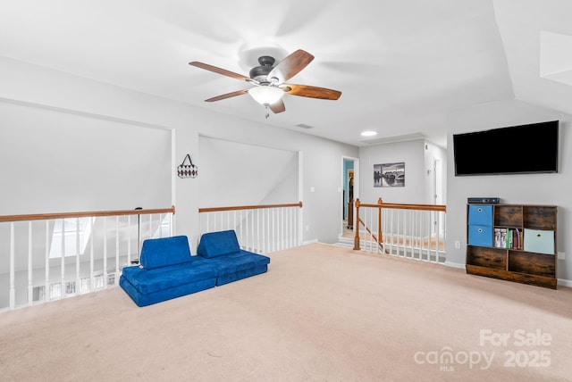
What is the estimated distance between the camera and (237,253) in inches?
153

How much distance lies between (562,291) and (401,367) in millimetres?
2834

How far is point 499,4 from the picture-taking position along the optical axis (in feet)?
5.23

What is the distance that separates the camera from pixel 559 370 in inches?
67.9

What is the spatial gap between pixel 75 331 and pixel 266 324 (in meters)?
1.58

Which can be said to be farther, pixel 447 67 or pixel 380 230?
pixel 380 230

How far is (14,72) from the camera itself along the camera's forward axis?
2.57 m

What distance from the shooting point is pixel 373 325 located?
2.27 metres

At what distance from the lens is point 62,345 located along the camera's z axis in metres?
1.97

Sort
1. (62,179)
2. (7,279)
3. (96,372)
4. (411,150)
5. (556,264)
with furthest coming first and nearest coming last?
(411,150) → (7,279) → (62,179) → (556,264) → (96,372)

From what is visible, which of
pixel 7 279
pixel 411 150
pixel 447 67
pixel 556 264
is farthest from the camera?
pixel 411 150

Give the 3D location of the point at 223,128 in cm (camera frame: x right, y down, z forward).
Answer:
(-101, -103, 426)

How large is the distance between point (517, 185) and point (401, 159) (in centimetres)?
319

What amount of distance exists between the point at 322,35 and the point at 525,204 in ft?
11.2

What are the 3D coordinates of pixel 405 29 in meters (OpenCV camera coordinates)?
(0.93, -1.25, 2.04)

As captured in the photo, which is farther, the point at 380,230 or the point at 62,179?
the point at 380,230

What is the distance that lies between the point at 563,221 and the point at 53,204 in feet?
23.0

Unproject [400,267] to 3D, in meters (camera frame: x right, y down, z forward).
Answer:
(1.79, 1.19, 4.09)

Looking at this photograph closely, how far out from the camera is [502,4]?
1588mm

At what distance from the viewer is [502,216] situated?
141 inches

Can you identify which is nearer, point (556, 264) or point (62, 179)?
point (556, 264)

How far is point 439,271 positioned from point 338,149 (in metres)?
3.73

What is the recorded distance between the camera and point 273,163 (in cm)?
584
